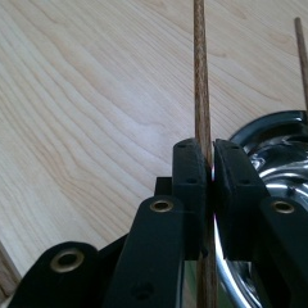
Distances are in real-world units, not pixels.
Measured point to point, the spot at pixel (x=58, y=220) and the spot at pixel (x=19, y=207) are 2.5 centimetres apart.
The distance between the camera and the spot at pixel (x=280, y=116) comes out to 16.2 centimetres.
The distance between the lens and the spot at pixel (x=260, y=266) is 7.1 centimetres.
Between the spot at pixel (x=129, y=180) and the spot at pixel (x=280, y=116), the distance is 10.6 centimetres.
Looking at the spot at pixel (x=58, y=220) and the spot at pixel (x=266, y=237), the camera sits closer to the spot at pixel (x=266, y=237).
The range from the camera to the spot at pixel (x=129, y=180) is 19.3 centimetres.
